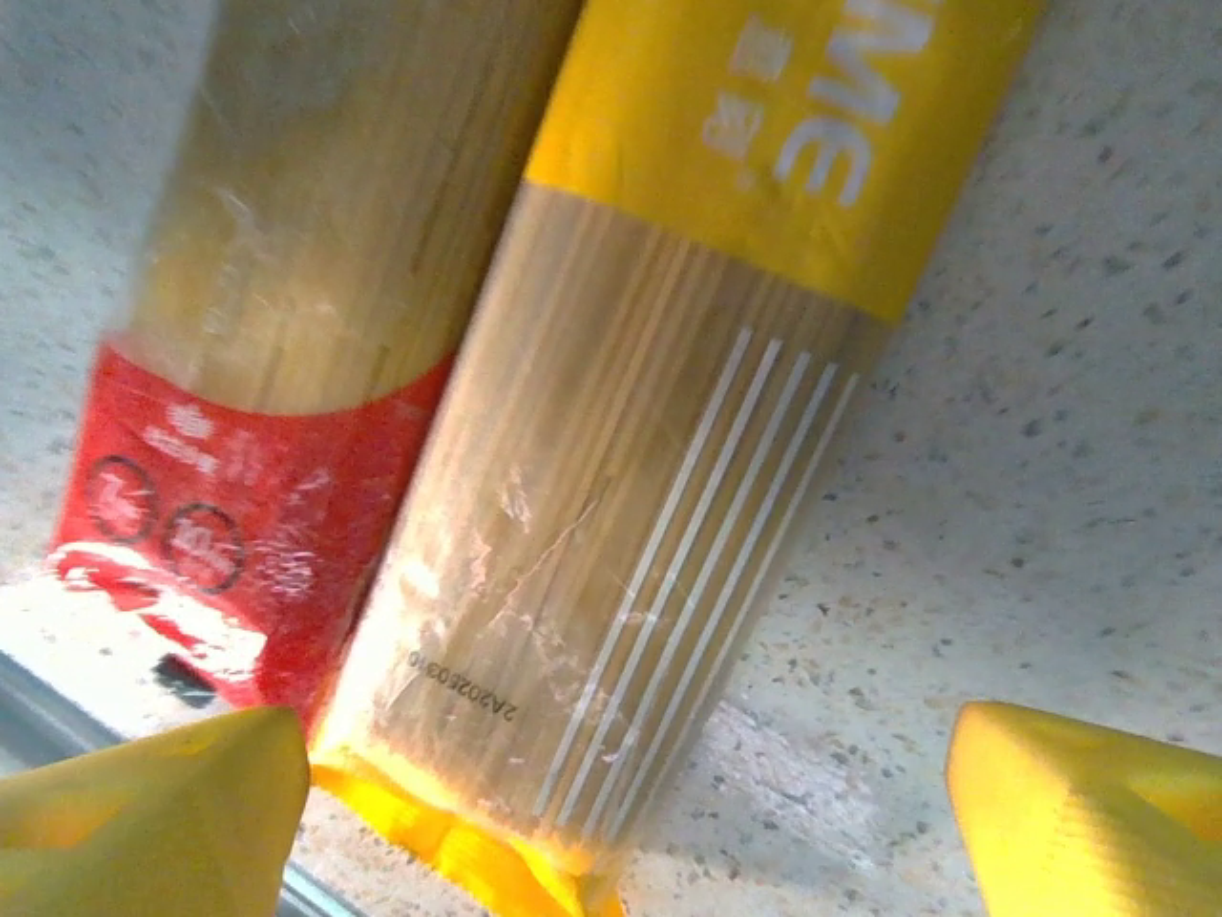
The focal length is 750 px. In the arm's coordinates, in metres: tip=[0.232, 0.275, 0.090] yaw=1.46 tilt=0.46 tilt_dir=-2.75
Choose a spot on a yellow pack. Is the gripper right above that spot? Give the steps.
Yellow pack: at (707, 480)
Going straight down, the gripper lands at: (687, 628)
Gap right in the picture ≈ 0.004 m
Gap up in the picture ≈ 0.029 m
Picture right, in the arm's axes = (cos(yaw), sin(yaw)) = (cos(1.46), sin(1.46)) = (0.111, 0.994)
Picture up, in the arm's axes = (-sin(yaw), cos(yaw)) = (-0.994, 0.111)
Move = gap right × picture right + gap up × picture up = 0.004 × (0.111, 0.994) + 0.029 × (-0.994, 0.111) = (-0.028, 0.007) m
Target = tip + move = (0.232, 0.275) + (-0.028, 0.007) = (0.204, 0.282) m
Distance to move = √((-0.028)² + 0.007²) = 0.029 m
Lined up (within 0.02 m)? 0.029 ≥ 0.02, so no
